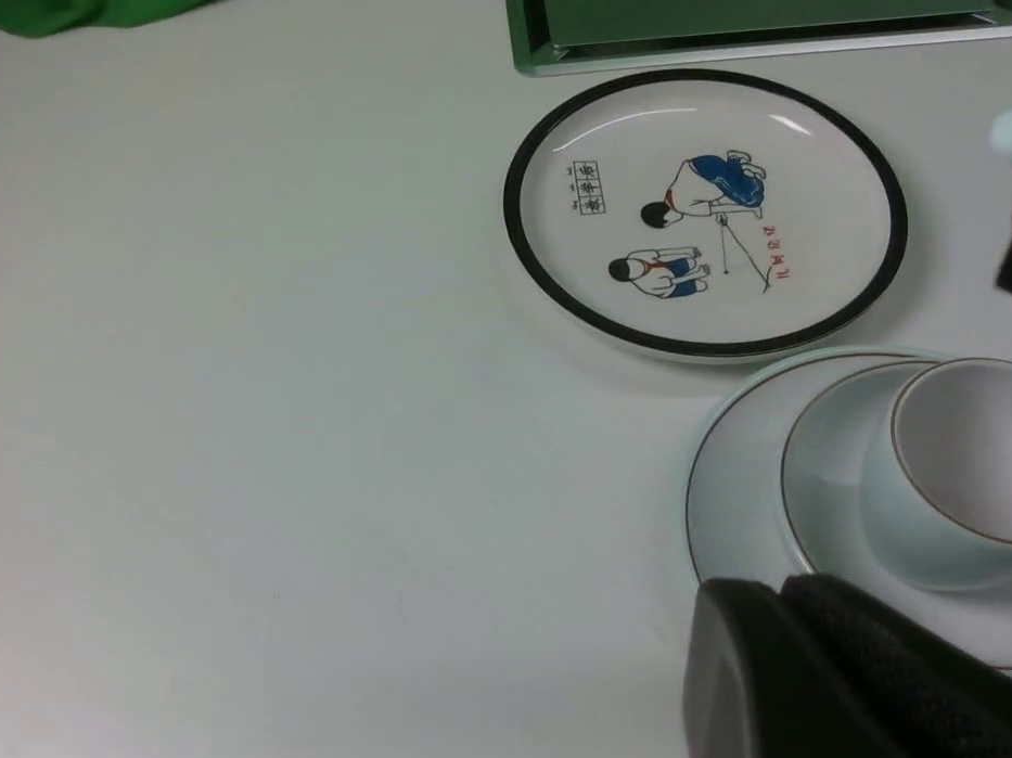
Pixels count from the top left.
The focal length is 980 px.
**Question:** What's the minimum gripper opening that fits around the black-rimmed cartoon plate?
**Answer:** 18.9 centimeters

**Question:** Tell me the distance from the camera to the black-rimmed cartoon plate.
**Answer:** 49.9 centimeters

